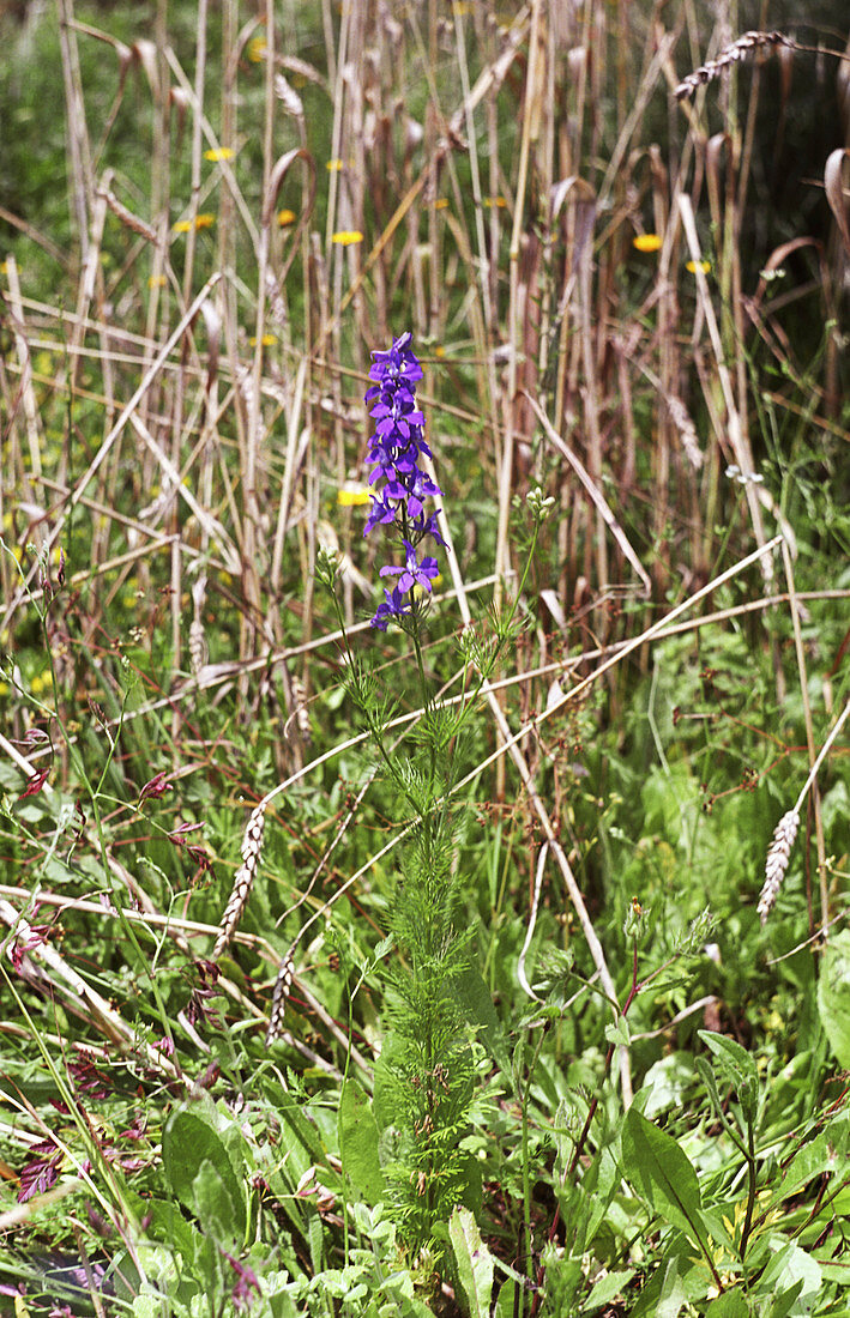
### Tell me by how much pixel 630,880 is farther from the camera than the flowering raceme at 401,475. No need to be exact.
308 millimeters

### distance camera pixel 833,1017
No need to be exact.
946 millimeters

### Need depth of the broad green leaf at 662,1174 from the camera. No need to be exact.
829 millimeters

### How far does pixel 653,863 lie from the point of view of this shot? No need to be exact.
1085 millimeters

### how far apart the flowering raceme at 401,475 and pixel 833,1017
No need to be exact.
437 millimeters

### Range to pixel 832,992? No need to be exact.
955 millimeters

